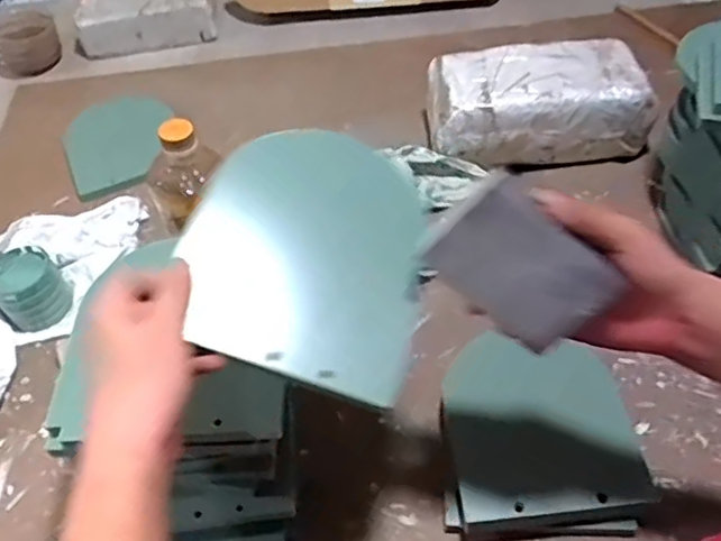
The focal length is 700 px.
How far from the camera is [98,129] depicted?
90.2cm

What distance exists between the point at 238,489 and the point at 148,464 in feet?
0.74

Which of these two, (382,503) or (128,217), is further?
(128,217)

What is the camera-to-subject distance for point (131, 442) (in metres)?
0.33

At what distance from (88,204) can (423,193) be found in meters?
0.42

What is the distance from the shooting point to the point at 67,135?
0.91 meters

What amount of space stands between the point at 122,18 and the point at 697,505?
39.41 inches

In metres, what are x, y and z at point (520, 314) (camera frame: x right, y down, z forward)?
(0.095, 0.026, 0.413)

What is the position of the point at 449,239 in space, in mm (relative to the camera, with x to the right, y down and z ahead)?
(51, -18, 398)

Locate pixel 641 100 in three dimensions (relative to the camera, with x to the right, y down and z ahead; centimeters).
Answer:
(29.6, -17.9, 73.3)

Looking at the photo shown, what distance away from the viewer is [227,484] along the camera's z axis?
53.6 centimetres

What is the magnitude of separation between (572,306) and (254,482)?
28.3 centimetres

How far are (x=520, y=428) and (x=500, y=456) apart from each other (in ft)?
0.10

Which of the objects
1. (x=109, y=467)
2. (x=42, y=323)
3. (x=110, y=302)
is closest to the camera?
(x=109, y=467)

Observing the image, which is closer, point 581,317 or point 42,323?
point 581,317

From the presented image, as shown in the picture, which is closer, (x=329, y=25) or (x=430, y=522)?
(x=430, y=522)

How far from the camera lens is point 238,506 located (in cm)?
53.8

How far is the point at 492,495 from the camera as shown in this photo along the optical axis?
21.38 inches

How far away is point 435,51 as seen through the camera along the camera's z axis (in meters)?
0.99

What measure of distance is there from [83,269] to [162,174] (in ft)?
0.68

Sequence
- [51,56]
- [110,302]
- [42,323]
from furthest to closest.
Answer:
[51,56]
[42,323]
[110,302]

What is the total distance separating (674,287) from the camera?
397 mm

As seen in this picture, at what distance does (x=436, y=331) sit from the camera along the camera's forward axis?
65.4 cm
